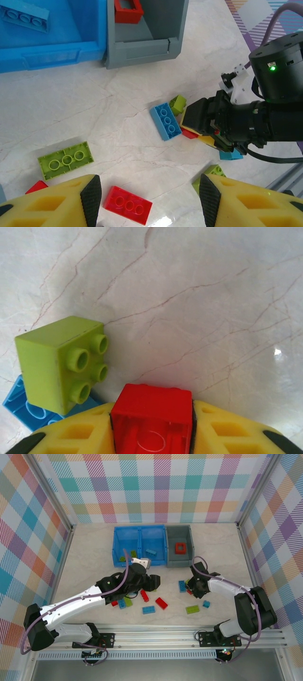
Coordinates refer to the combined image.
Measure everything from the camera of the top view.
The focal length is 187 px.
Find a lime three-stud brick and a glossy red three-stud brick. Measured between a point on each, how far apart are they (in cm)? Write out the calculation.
Lime three-stud brick: pixel (65, 159), depth ≈ 24.8 cm
Glossy red three-stud brick: pixel (128, 205), depth ≈ 26.1 cm
Difference across the image ≈ 10.7 cm
Depth difference = 26.1 − 24.8 = 1.3 cm
Total distance = √(difference across the image² + depth difference²) = √(10.7² + 1.3²) = 10.8 cm
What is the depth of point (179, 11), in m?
0.324
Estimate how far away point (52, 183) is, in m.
0.247
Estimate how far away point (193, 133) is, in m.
0.346
